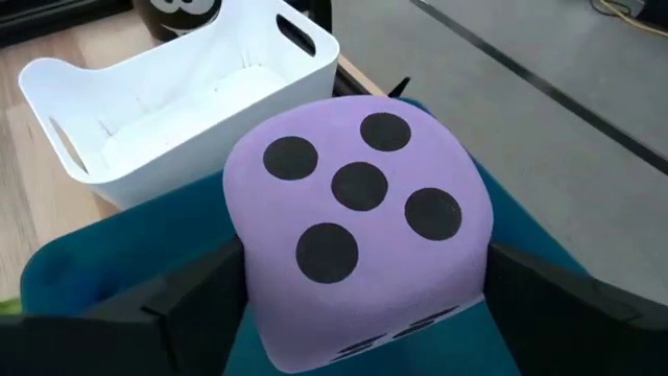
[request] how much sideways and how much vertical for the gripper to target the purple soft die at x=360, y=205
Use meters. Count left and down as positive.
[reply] [0.003, -0.018]
